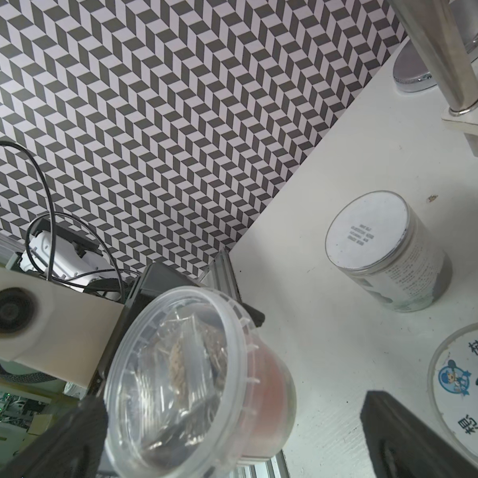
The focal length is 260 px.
the tin can lateral displacement from the jaws	14.0 centimeters right
remaining stroke from the jaw tips to the tin can	14.7 centimeters
